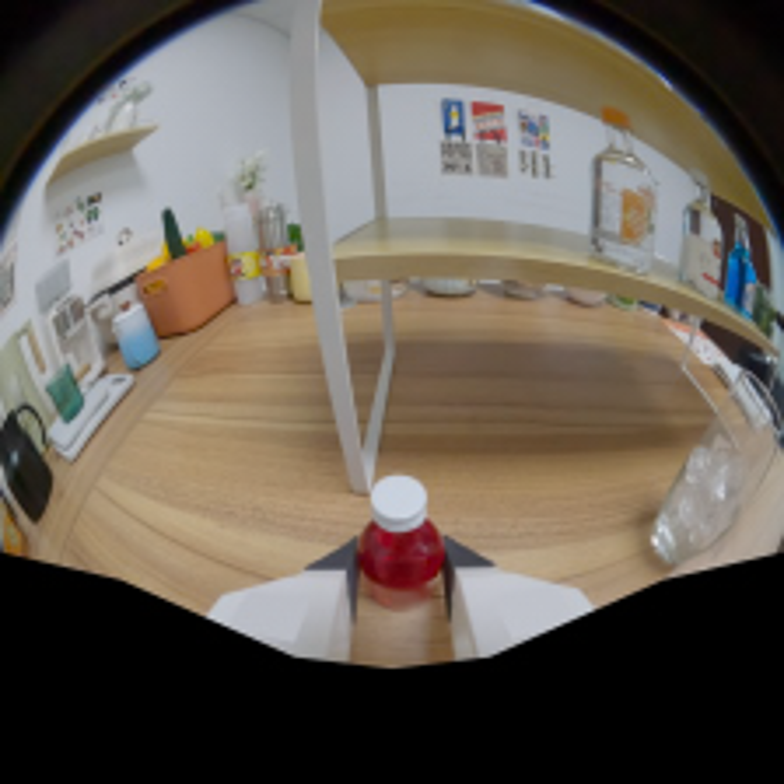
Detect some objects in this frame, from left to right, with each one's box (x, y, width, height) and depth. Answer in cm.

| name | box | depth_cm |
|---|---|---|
| orange storage basket | [136, 242, 98, 94] | 43.9 |
| clear plastic bottle | [224, 203, 42, 101] | 47.6 |

